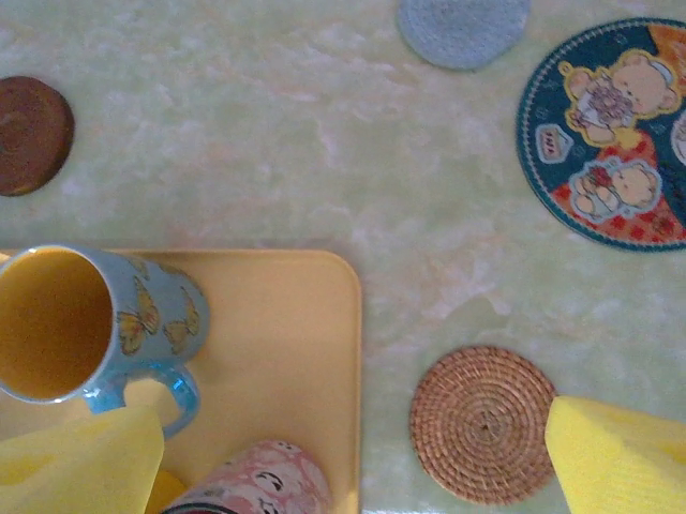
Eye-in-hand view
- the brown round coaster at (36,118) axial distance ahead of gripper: 0.32 meters
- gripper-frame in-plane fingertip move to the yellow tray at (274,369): 0.06 meters left / 0.14 meters down
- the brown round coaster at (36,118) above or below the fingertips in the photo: above
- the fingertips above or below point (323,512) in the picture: above
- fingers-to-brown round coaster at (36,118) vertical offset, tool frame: 0.03 meters up
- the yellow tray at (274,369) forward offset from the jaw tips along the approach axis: 0.18 meters
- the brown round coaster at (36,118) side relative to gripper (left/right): left
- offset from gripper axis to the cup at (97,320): 0.19 meters left / 0.10 meters down
